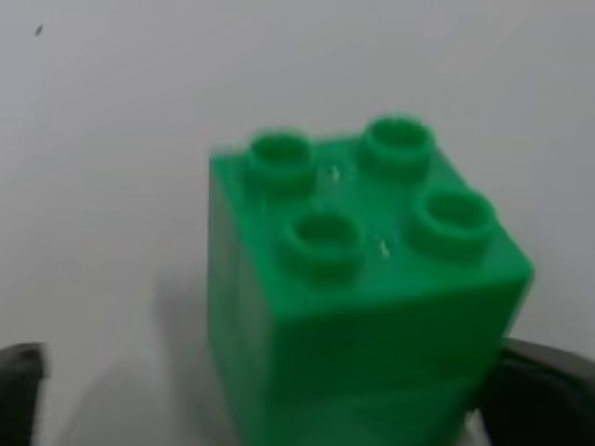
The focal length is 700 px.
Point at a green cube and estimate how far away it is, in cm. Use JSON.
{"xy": [363, 298], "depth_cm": 7.7}
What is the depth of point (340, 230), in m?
0.081
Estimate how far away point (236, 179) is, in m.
0.091
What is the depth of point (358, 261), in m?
0.077
